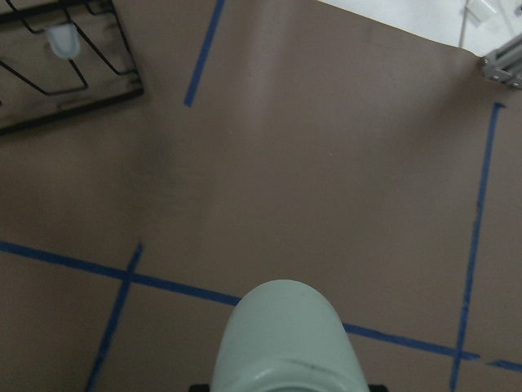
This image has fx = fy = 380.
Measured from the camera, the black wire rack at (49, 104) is 41.7 cm away.
